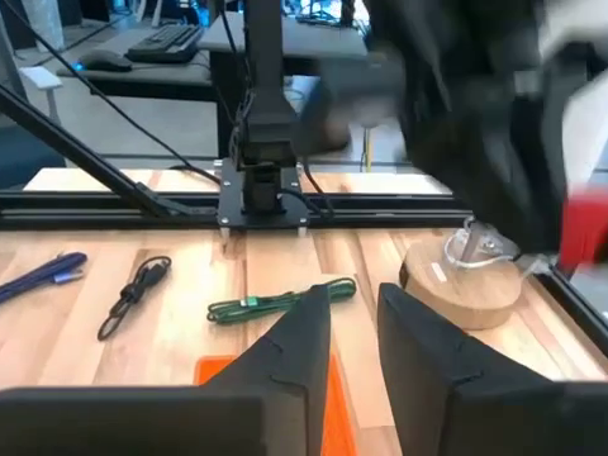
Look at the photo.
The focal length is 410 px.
| distance from camera to the point at [513, 280] | 48 cm |
| the point at [504, 91] z-depth | 18 cm |
| the point at [136, 53] depth | 106 cm |
| depth at the point at [118, 253] | 52 cm |
| depth reading for the point at [74, 189] | 63 cm |
